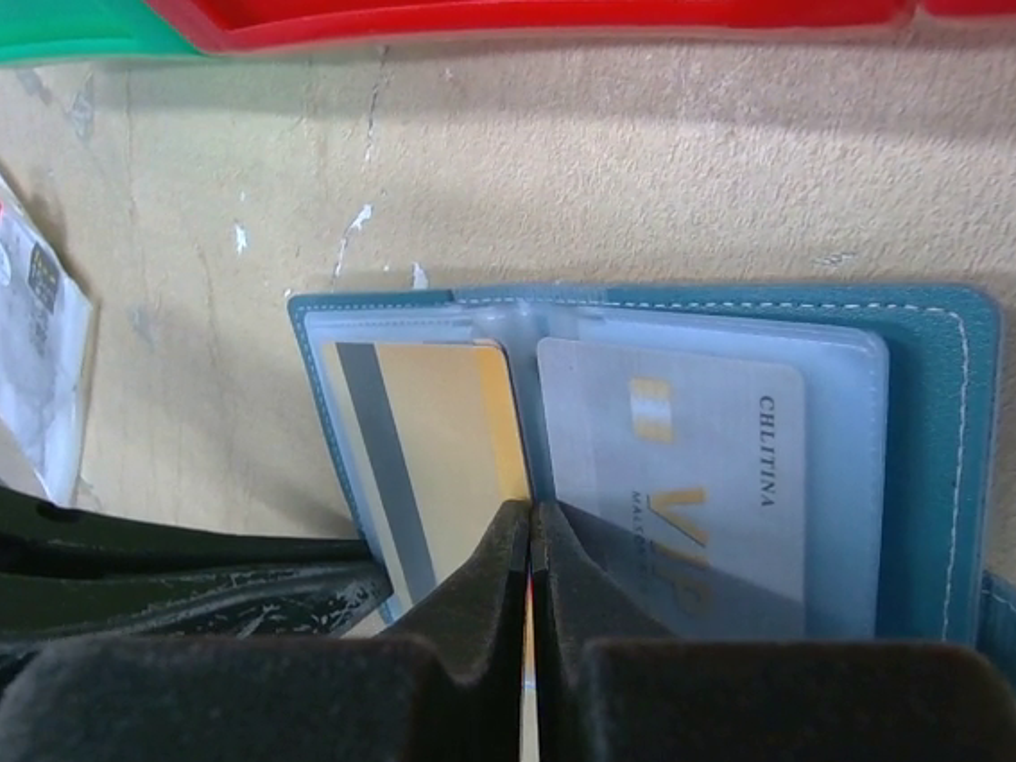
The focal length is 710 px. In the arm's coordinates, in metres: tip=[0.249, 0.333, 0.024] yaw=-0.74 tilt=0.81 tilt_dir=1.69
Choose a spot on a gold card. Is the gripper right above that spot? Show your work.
Gold card: pixel (443, 431)
Spot straight below the gripper: (562, 494)
Error right in the picture ≈ -0.021 m
Error up in the picture ≈ 0.015 m
Picture right, in the arm's axes = (cos(yaw), sin(yaw)) = (cos(-0.74), sin(-0.74)) = (0.738, -0.674)
Picture up, in the arm's axes = (-sin(yaw), cos(yaw)) = (0.674, 0.738)
Move = error right × picture right + error up × picture up = -0.021 × (0.738, -0.674) + 0.015 × (0.674, 0.738) = (-0.005, 0.025) m
Target = tip + move = (0.249, 0.333) + (-0.005, 0.025) = (0.244, 0.358) m
Distance to move = √((-0.005)² + 0.025²) = 0.025 m
Lined up (within 0.02 m)? 0.025 ≥ 0.02, so no
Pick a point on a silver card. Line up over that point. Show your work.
Silver card: pixel (705, 484)
Spot straight below the gripper: (562, 494)
Error right in the picture ≈ 0.040 m
Error up in the picture ≈ 0.020 m
Picture right, in the arm's axes = (cos(yaw), sin(yaw)) = (cos(-0.74), sin(-0.74)) = (0.738, -0.674)
Picture up, in the arm's axes = (-sin(yaw), cos(yaw)) = (0.674, 0.738)
Move = error right × picture right + error up × picture up = 0.040 × (0.738, -0.674) + 0.020 × (0.674, 0.738) = (0.043, -0.012) m
Target = tip + move = (0.249, 0.333) + (0.043, -0.012) = (0.292, 0.321) m
Distance to move = √(0.043² + (-0.012)²) = 0.045 m
Lined up to begin with (within 0.02 m)? 0.045 ≥ 0.02, so no
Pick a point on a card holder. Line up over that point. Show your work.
Card holder: pixel (934, 458)
Spot straight below the gripper: (562, 494)
Error right in the picture ≈ 0.072 m
Error up in the picture ≈ 0.033 m
Picture right, in the arm's axes = (cos(yaw), sin(yaw)) = (cos(-0.74), sin(-0.74)) = (0.738, -0.674)
Picture up, in the arm's axes = (-sin(yaw), cos(yaw)) = (0.674, 0.738)
Move = error right × picture right + error up × picture up = 0.072 × (0.738, -0.674) + 0.033 × (0.674, 0.738) = (0.075, -0.024) m
Target = tip + move = (0.249, 0.333) + (0.075, -0.024) = (0.324, 0.309) m
Distance to move = √(0.075² + (-0.024)²) = 0.079 m
Lined up to begin with (within 0.02 m)? 0.079 ≥ 0.02, so no
